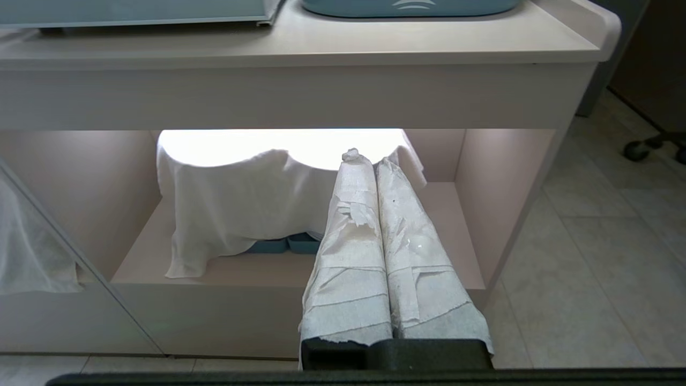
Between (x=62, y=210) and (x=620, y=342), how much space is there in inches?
58.27

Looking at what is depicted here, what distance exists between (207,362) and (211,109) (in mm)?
848

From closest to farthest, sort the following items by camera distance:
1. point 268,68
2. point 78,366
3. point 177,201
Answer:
point 268,68
point 177,201
point 78,366

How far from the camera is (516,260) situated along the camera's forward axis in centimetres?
125.1

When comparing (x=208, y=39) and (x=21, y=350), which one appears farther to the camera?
(x=21, y=350)

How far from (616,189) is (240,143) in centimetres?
157.8

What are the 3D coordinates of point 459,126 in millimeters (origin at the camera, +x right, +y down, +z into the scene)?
(158, -92, 485)

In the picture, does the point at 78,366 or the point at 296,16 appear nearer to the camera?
the point at 296,16

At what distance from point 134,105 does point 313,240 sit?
0.455m

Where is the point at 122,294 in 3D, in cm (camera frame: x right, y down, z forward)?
(-51.5, 23.5, 80.3)

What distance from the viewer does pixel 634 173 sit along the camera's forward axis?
60.76 inches

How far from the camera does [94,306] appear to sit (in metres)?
0.842

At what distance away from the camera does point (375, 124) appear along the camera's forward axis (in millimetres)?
482

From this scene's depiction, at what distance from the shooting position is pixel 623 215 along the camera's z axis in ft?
4.543

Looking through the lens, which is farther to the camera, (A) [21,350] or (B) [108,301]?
(A) [21,350]

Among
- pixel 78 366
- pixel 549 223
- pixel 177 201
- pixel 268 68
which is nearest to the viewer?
pixel 268 68

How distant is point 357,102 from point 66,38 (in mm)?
404

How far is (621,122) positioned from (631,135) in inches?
4.30

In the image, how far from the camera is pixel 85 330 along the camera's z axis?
930 millimetres

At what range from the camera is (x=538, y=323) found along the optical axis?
3.578ft

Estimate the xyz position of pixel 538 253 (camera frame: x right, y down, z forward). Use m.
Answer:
(0.708, 0.224, 1.273)

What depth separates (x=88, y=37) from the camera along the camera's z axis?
1.550 feet

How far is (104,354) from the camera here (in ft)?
3.391
